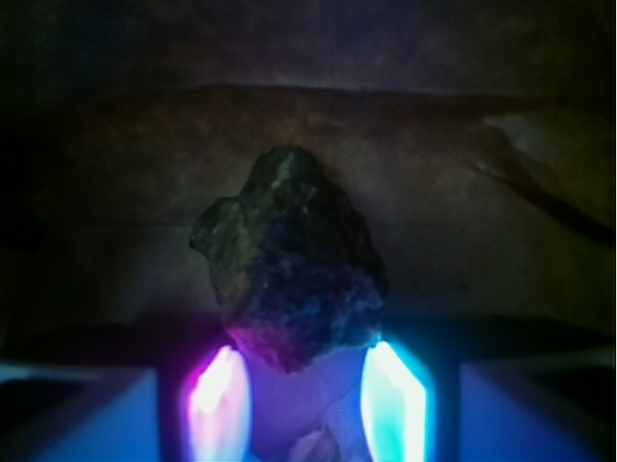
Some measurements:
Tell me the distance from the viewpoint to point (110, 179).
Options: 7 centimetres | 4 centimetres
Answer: 7 centimetres
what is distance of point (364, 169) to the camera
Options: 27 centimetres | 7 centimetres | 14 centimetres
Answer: 7 centimetres
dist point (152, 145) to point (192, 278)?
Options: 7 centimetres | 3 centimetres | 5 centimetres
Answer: 3 centimetres
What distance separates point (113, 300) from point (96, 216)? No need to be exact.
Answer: 2 centimetres
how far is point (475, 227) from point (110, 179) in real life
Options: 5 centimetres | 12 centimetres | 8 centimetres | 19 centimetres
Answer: 8 centimetres
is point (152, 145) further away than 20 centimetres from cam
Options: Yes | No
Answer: No
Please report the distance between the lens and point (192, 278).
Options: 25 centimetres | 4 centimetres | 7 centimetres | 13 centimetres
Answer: 7 centimetres
